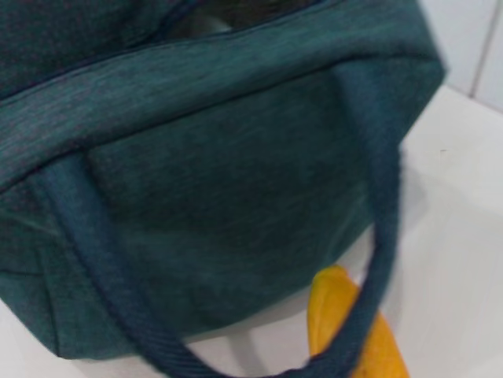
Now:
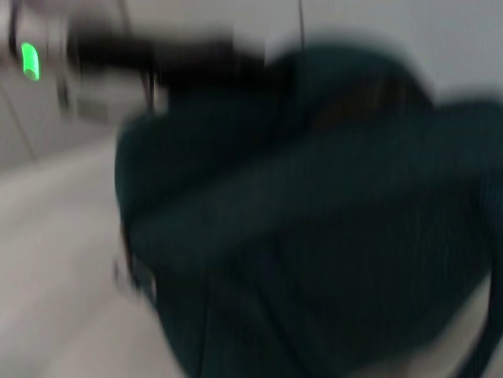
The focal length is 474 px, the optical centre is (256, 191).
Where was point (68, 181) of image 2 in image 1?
out of view
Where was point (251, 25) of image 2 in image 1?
out of view
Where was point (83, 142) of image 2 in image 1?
out of view
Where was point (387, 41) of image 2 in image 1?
out of view
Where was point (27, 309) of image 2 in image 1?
out of view
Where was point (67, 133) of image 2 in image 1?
out of view
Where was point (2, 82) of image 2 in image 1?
out of view
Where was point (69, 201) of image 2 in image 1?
out of view
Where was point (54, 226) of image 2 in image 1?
out of view
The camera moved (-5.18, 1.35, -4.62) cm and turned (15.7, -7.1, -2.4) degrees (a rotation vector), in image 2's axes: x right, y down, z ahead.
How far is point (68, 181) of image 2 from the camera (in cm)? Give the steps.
Match in image 1: out of view, so can't triangulate
Estimated depth ≈ 66.1 cm
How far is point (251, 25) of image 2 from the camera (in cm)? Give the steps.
Match in image 1: out of view, so can't triangulate
Estimated depth ≈ 77.0 cm
